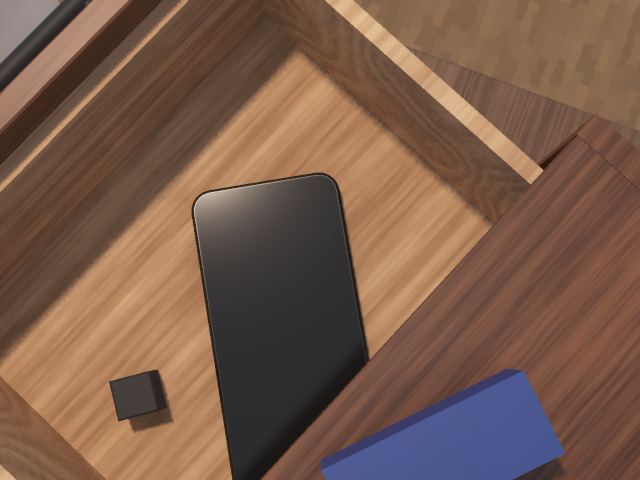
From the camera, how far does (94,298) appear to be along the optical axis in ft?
1.55

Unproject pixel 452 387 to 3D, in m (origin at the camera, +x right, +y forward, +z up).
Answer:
(0.048, 0.336, -0.053)

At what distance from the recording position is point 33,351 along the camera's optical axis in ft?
1.54

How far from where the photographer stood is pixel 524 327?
338 mm

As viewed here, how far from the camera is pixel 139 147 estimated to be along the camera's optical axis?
1.576 ft

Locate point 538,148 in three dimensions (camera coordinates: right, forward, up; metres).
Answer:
(0.148, 0.631, 0.062)

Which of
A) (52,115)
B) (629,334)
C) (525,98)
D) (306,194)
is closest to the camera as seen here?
(629,334)

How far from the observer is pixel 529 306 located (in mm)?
339

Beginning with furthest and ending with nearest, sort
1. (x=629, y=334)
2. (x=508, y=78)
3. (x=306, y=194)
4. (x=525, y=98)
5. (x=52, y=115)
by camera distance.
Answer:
(x=508, y=78), (x=525, y=98), (x=306, y=194), (x=52, y=115), (x=629, y=334)

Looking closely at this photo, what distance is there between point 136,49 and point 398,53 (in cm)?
10.9

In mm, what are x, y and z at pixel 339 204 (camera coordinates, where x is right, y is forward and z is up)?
(10, 469, 18)

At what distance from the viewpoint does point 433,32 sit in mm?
1526

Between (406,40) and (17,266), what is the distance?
1150 millimetres

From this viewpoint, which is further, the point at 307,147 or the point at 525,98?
the point at 525,98

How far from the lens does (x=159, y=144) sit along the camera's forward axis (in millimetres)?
481

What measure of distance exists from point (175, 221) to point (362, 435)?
186 millimetres

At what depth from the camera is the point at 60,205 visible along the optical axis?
0.45m

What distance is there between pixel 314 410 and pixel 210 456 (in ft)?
0.19

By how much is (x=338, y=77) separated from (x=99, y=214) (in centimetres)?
14.1

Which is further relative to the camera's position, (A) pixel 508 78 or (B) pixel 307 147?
(A) pixel 508 78

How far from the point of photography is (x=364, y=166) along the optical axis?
1.571 feet

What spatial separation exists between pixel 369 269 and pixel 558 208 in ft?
0.48

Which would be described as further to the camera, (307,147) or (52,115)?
(307,147)
